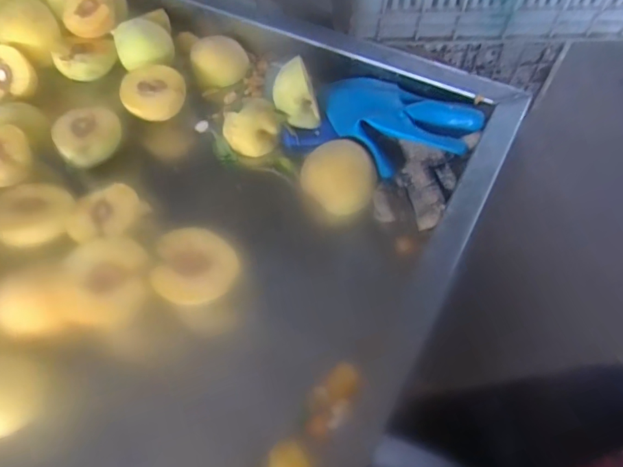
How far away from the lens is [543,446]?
405 mm

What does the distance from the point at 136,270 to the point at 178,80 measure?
236 mm

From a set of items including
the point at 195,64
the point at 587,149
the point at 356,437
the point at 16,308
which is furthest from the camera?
the point at 587,149

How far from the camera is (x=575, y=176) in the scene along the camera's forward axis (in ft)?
4.36

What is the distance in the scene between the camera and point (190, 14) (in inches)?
22.27

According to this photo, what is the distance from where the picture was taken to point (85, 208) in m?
0.42

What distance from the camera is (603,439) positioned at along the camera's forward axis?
357 millimetres

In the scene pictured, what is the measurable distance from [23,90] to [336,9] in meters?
0.47

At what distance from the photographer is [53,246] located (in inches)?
15.52

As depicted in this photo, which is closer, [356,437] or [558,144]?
[356,437]

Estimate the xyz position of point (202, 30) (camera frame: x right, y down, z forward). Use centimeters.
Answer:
(-13.5, -25.0, 57.6)

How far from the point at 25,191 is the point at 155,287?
0.520 feet

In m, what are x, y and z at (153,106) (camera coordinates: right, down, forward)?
(-0.166, -0.134, 0.490)

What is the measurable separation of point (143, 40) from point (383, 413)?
1.520ft

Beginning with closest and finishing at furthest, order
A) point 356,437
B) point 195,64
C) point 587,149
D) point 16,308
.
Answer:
point 356,437 → point 16,308 → point 195,64 → point 587,149

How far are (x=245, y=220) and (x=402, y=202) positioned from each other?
15.0cm

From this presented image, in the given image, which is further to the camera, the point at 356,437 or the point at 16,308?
the point at 16,308

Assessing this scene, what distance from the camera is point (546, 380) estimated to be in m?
0.40

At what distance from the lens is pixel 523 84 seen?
89.4 cm

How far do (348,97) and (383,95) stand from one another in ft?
0.11

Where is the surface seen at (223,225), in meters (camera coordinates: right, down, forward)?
(-0.083, -0.007, 0.439)

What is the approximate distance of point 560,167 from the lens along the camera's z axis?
1.34 metres

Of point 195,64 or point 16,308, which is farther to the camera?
point 195,64
